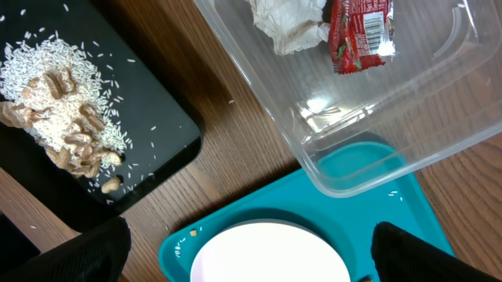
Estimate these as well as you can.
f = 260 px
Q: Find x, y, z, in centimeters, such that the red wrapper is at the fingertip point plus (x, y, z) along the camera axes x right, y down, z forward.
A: (9.0, -12.2, 10.9)
